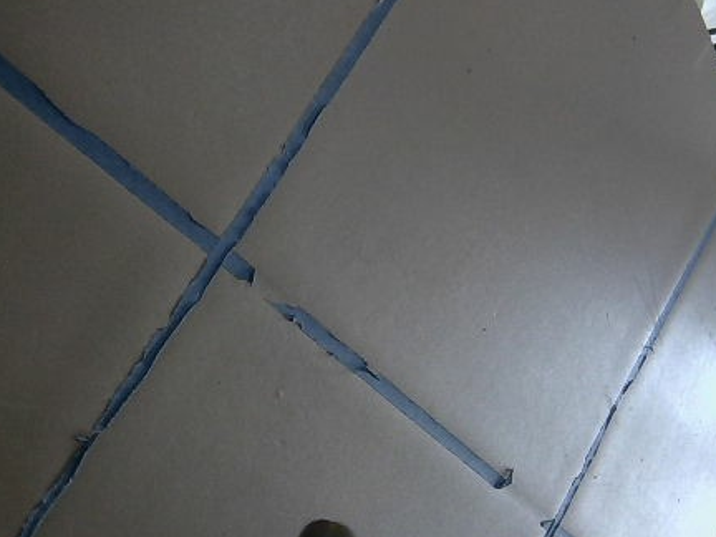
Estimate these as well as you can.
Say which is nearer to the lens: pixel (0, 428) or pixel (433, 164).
It looks like pixel (0, 428) is nearer.

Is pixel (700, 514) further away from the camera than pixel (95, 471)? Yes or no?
Yes.

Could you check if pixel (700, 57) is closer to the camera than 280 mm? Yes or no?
No.

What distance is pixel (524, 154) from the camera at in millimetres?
About 523 mm.

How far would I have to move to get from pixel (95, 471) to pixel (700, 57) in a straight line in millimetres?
I get 562 mm.

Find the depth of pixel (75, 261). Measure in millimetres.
I'd estimate 339 mm.

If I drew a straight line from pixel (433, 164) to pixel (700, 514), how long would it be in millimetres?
Close to 550 mm.

